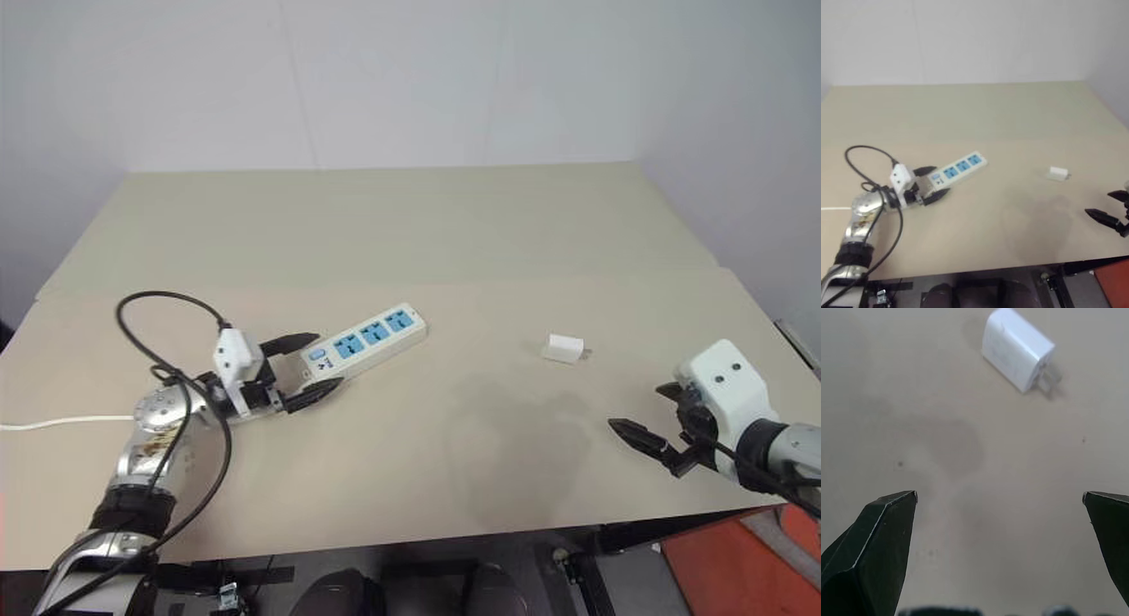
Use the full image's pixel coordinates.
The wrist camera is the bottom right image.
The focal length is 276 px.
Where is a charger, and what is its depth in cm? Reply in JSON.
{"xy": [1017, 348], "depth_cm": 18.5}
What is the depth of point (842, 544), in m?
0.063
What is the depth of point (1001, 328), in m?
0.185
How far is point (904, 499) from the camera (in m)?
0.088
